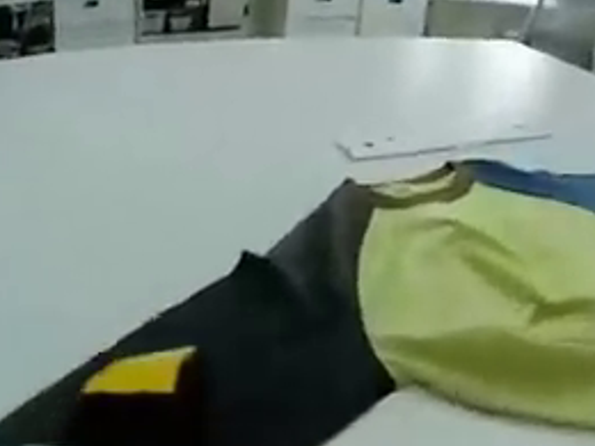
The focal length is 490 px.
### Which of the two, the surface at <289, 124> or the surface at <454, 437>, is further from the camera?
I'd go with the surface at <289, 124>.

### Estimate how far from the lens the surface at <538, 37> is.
Roughly 259.0 centimeters from the viewpoint.

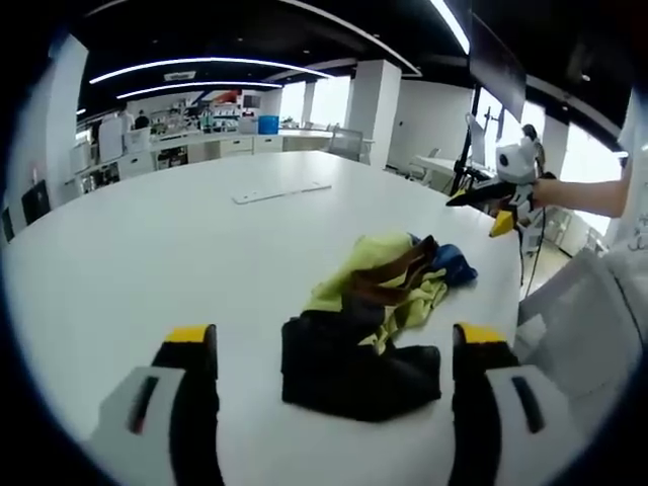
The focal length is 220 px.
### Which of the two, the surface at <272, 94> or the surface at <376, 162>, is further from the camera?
I'd go with the surface at <272, 94>.

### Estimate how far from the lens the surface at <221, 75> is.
Roughly 441.2 centimeters from the viewpoint.

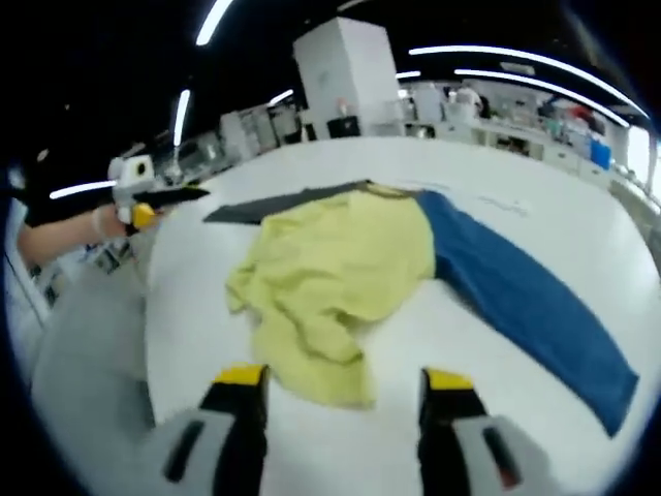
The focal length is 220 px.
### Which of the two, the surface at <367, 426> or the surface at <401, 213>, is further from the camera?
I'd go with the surface at <401, 213>.

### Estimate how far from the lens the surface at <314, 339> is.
Roughly 15.7 centimeters from the viewpoint.

